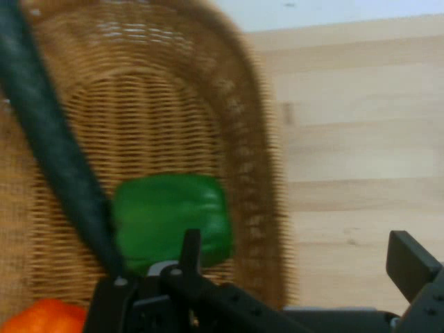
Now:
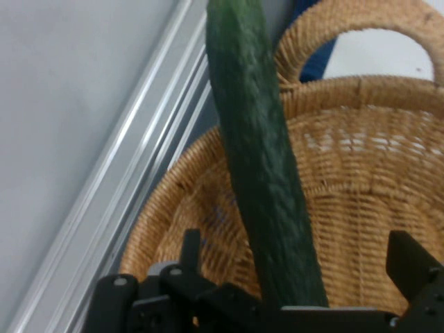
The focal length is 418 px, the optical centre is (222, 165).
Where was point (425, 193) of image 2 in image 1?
[169, 67]
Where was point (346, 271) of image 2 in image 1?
[115, 133]
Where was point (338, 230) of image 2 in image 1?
[109, 104]
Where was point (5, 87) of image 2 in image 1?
out of view
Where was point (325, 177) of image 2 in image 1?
[94, 64]
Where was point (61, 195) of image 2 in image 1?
out of view
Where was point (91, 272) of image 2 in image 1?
out of view
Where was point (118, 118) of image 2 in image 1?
out of view
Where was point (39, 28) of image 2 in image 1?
out of view
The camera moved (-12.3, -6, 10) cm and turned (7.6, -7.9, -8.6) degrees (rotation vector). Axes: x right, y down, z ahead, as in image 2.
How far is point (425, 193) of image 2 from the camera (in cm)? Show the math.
In image 1: (169, 67)
Lens distortion: small
With the camera's turn undone = (169, 67) rotated by (-7.6, 7.9, 8.6) degrees = (238, 122)
Shift in x = 238 − 425 = -187 px
Pixels from centre = 238 − 222 = 16 px
Depth = (focal length × move right − pixels from centre × move ahead) / shift = (418 × (-12.3) − 16 × 10) / (-187) = (-5141.4 − 160) / (-187) = -5301.4 / (-187) = 28.3 cm
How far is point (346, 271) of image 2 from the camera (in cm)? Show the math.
In image 1: (115, 133)
Lens distortion: small
With the camera's turn undone = (115, 133) rotated by (-7.6, 7.9, 8.6) degrees = (176, 178)
Shift in x = 176 − 346 = -170 px
Pixels from centre = 176 − 222 = -46 px
Depth = (focal length × move right − pixels from centre × move ahead) / shift = (418 × (-12.3) − (-46) × 10) / (-170) = (-5141.4 − (-460)) / (-170) = -4681.4 / (-170) = 27.5 cm
